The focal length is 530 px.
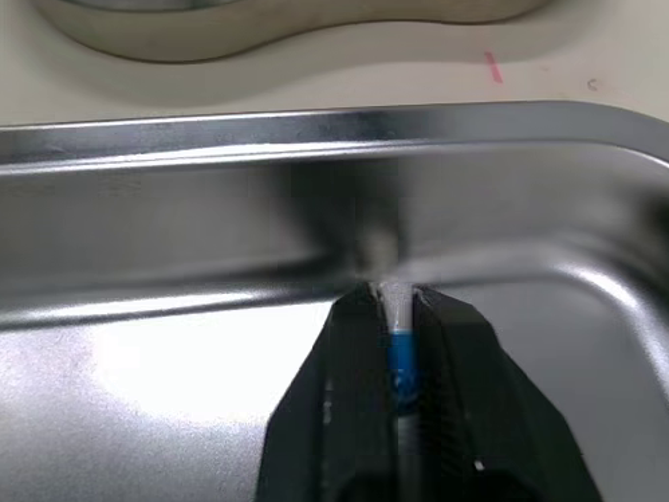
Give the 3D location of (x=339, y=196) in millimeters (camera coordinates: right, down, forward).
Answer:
(1, -10, 95)

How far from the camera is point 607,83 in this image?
0.460ft

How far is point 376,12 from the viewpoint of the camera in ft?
0.446

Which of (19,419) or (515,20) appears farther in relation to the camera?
(515,20)

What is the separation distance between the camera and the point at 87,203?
91 mm

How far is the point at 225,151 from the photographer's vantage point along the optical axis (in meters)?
0.089

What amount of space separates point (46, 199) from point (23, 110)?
0.151 ft

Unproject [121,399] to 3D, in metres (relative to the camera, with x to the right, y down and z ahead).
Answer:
(-0.037, 0.026, 0.092)

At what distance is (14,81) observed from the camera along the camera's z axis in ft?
0.418

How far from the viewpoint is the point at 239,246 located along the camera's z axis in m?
0.098

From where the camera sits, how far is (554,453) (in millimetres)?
61

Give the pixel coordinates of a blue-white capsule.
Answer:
(398, 344)

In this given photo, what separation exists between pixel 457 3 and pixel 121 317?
0.111 metres

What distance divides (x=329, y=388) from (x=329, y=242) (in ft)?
0.125

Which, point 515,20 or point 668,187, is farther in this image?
point 515,20

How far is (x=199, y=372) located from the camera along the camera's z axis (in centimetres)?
9.5

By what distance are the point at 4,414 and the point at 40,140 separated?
0.047m
